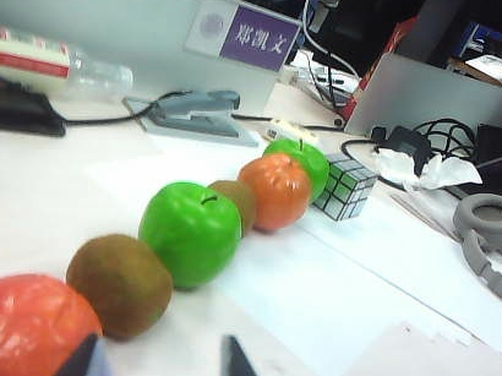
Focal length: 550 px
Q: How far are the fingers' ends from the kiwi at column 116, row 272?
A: 10.6 in.
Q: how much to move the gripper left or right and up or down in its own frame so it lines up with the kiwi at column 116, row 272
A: Left by 2.2 in; down by 6.9 in.
